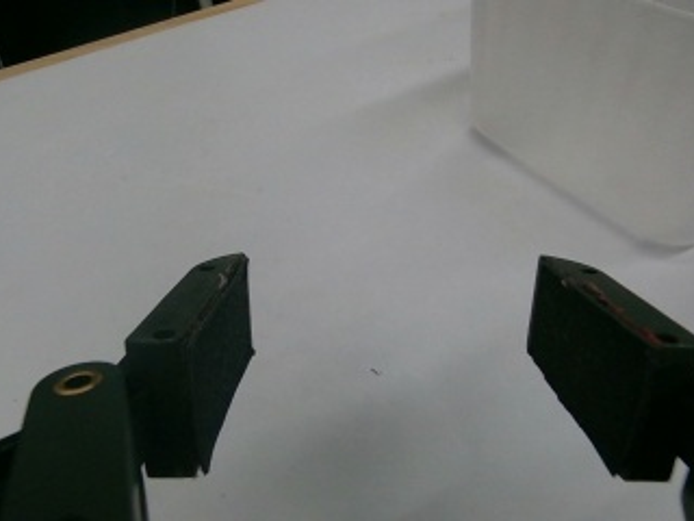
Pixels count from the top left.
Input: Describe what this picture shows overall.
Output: Two gripper jaws are held open over a mostly bare white surface. A pale, translucent plastic container stands at the upper right, and a light wooden edge runs along the top left. There is a tiny dark speck on the surface between the jaws.
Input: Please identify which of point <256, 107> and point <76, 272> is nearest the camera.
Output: Point <76, 272>.
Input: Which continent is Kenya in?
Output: Kenya is in Africa.
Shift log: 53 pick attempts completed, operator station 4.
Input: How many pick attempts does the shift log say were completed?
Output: The log says 53 pick attempts were completed.
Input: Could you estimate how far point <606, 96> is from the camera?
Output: Approximately 17.9 cm.
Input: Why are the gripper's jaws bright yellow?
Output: They aren't yellow; they're dark, nearly black.
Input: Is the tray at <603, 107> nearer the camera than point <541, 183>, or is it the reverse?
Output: The tray at <603, 107>.
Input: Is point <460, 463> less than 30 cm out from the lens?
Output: Yes.
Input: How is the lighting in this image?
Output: The lighting is soft and rather dim, with faint shadows on the surface.
